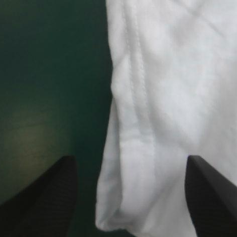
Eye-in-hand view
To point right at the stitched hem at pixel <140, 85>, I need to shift 0.004 m right and 0.039 m up.
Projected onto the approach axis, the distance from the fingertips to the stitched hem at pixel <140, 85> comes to 0.016 m.
